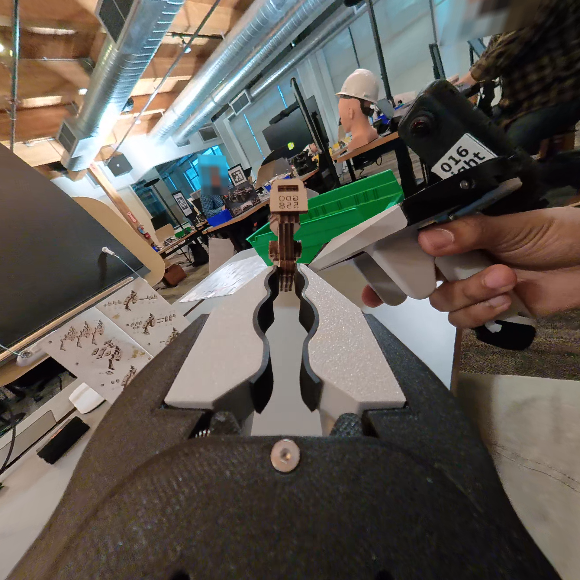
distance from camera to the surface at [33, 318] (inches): 15.1
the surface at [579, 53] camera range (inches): 47.9
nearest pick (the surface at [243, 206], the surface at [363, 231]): surface at [363, 231]
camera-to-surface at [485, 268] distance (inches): 6.5
